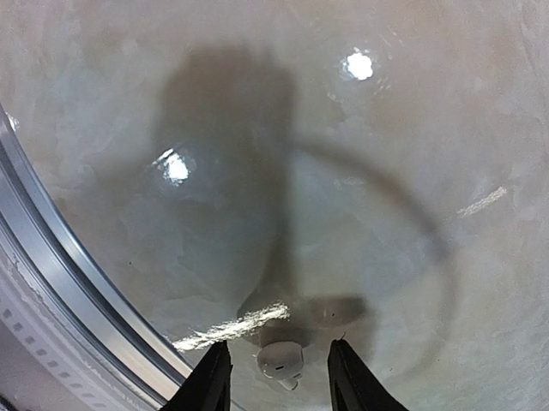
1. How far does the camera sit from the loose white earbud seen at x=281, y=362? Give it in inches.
Looks like 3.8 in.
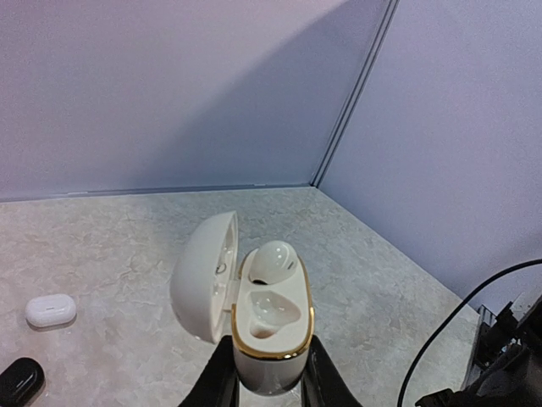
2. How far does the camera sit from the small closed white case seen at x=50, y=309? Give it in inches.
Looks like 10.0 in.
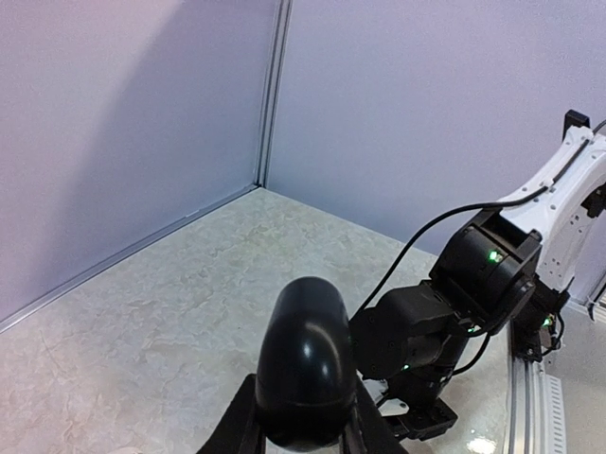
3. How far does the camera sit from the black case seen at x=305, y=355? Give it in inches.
Looks like 2.6 in.
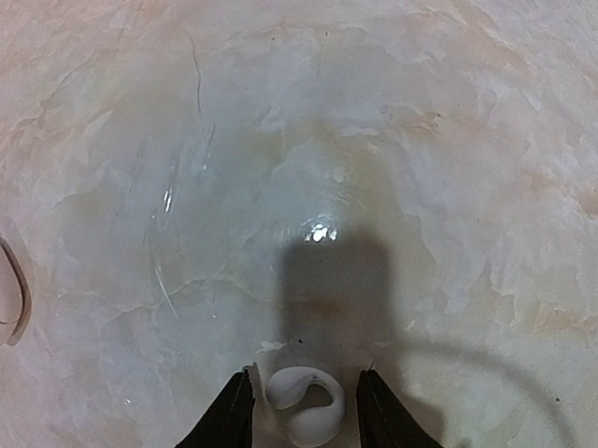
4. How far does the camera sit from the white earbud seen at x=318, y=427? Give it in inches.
Looks like 3.5 in.
